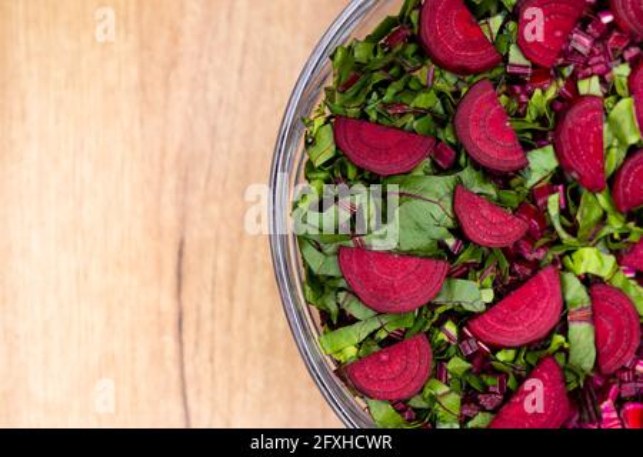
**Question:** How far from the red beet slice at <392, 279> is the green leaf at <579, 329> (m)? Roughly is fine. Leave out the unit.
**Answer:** 0.10

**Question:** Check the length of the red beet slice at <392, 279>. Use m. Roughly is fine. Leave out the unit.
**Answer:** 0.05

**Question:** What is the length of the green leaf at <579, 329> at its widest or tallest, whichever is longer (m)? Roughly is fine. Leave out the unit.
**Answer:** 0.05

